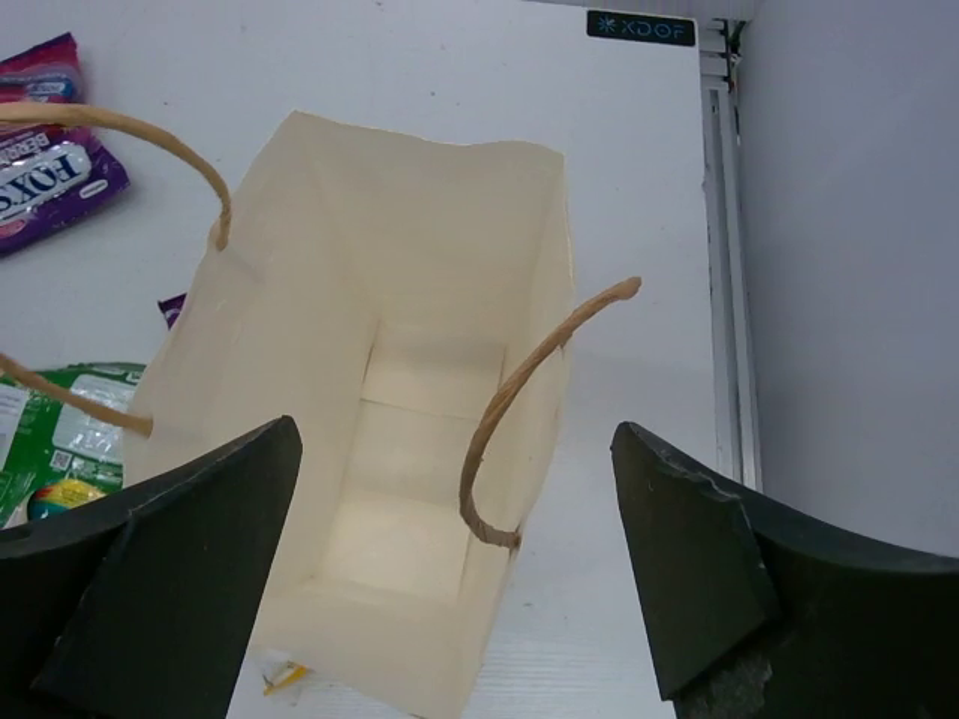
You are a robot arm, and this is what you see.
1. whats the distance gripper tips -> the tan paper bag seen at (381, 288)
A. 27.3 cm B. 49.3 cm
A. 27.3 cm
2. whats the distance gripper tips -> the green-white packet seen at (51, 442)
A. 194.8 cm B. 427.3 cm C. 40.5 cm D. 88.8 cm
C. 40.5 cm
